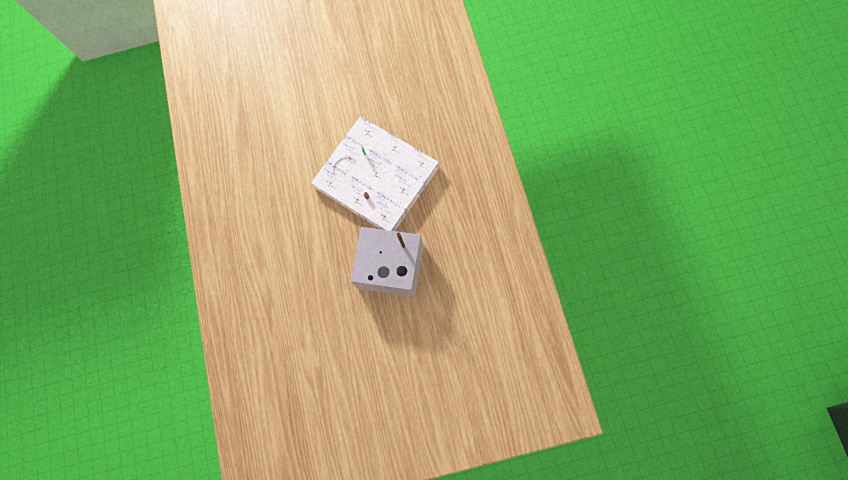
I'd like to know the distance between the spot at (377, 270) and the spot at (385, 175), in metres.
0.185
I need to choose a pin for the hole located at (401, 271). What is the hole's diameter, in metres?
0.018
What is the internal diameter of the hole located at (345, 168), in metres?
0.046
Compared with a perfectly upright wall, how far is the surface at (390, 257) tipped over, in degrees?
90
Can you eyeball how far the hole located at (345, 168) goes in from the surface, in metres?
0.003
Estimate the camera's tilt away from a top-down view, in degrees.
17
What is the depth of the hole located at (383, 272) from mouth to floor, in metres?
0.017
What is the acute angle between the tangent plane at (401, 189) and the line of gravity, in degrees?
90
